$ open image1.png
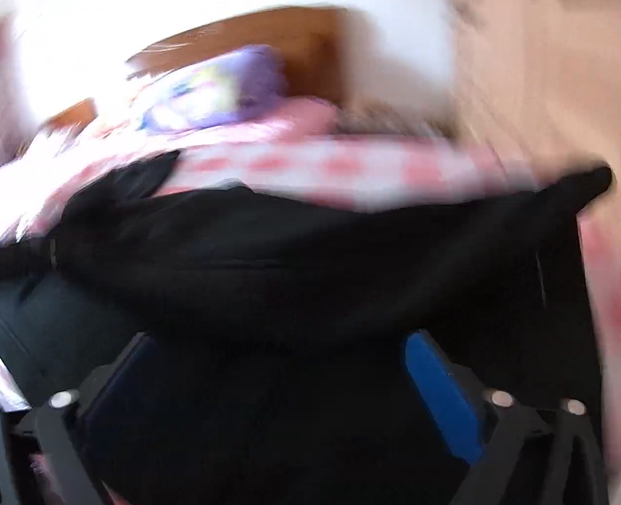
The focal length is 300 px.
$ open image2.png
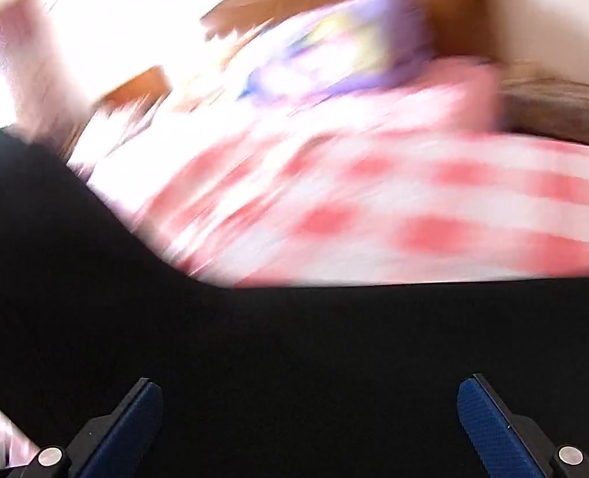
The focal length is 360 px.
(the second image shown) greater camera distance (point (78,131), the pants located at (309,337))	point (78,131)
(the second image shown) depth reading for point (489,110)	92.9 cm
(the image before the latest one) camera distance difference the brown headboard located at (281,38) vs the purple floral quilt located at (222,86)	27.3 cm
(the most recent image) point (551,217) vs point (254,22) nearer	point (551,217)
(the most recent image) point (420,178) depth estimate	37.1 cm
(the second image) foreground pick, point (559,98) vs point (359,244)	point (359,244)
